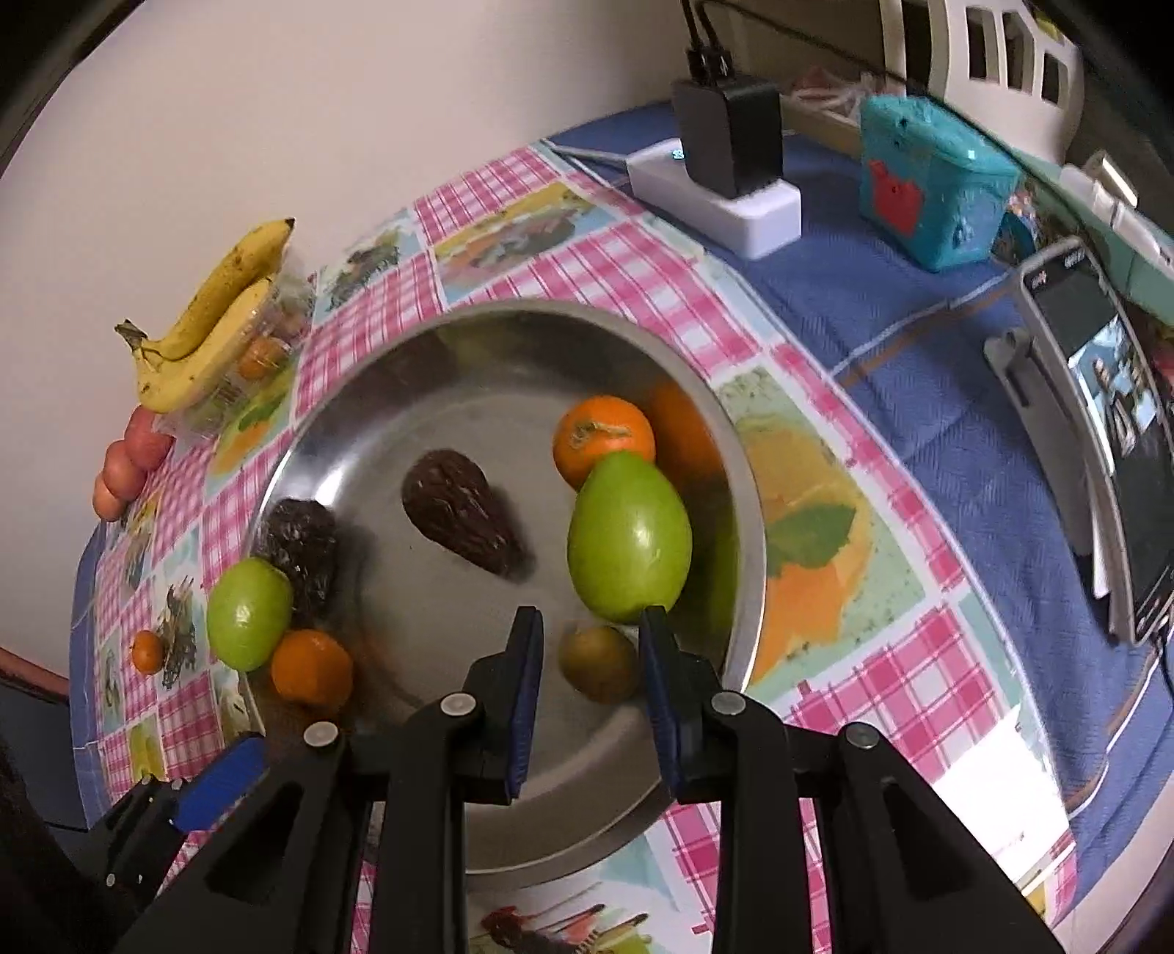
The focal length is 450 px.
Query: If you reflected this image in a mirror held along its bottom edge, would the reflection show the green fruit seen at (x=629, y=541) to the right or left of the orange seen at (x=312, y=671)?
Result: Right.
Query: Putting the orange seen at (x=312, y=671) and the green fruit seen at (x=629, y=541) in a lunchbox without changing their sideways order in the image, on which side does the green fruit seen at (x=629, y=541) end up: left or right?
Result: Right.
